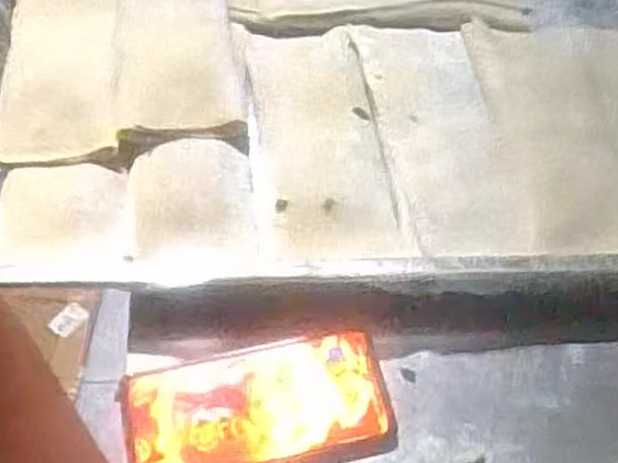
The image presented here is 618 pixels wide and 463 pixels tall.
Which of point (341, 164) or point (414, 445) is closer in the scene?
point (414, 445)

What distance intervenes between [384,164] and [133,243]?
0.608 ft

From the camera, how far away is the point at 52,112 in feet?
1.982

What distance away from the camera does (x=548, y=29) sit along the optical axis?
2.320 ft

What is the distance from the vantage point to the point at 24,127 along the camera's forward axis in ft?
1.968

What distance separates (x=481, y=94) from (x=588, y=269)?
17.0cm

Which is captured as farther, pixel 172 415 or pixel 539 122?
pixel 539 122

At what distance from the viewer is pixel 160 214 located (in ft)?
1.894

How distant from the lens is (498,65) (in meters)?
0.666

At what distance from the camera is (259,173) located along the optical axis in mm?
604

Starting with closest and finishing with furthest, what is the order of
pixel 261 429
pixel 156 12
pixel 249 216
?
pixel 261 429 < pixel 249 216 < pixel 156 12

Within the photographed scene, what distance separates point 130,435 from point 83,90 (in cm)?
25.2

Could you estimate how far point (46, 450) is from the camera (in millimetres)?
368

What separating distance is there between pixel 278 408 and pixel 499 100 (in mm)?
293

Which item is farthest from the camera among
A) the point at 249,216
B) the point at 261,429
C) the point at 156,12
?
the point at 156,12

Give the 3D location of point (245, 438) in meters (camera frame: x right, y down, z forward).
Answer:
(-0.038, 0.124, 0.513)

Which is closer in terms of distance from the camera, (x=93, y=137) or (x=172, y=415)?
(x=172, y=415)

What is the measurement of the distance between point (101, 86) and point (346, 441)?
0.305 m

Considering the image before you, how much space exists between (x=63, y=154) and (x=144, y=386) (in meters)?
0.179

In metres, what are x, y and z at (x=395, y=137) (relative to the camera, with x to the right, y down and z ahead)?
(0.064, -0.069, 0.619)

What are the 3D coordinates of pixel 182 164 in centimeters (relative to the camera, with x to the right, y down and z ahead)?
(-8.9, -4.8, 59.1)

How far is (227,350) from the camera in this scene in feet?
1.843

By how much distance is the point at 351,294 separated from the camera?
1.778ft
